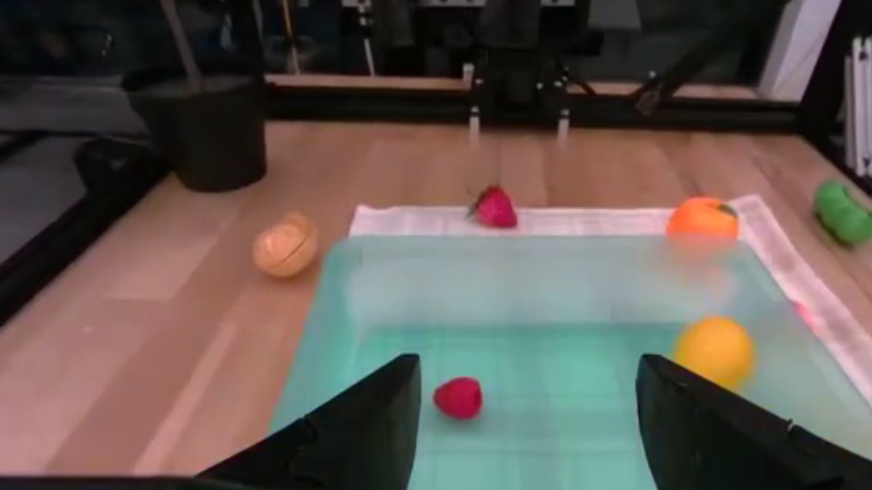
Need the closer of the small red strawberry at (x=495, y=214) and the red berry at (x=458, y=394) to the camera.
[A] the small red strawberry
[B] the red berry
[B]
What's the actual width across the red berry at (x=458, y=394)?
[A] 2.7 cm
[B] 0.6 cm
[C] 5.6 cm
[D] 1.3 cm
[A]
